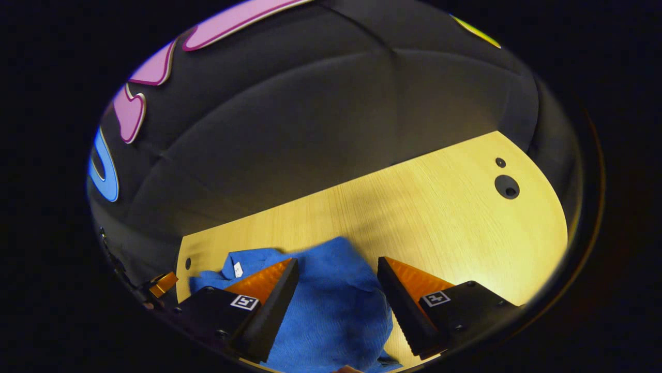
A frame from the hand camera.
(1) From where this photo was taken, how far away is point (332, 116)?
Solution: 7.2 inches
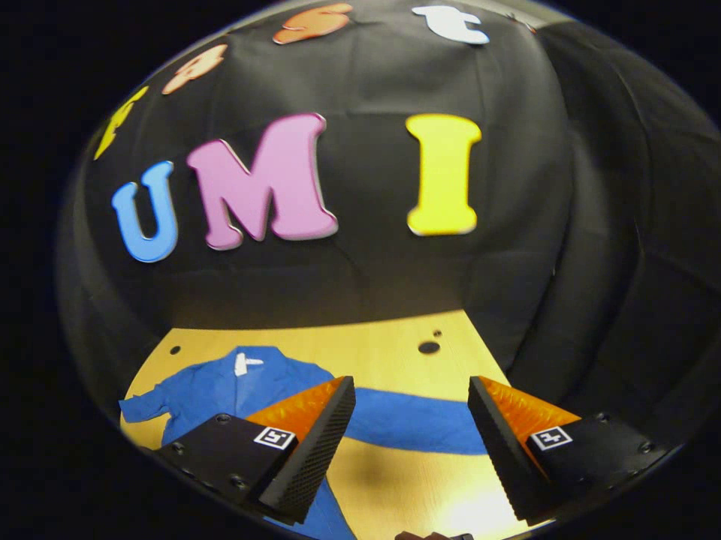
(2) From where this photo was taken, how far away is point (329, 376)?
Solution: 19.4 inches
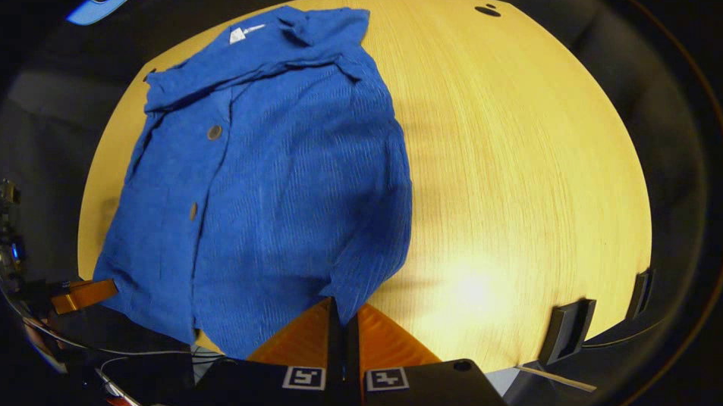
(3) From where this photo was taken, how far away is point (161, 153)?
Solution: 10.0 inches
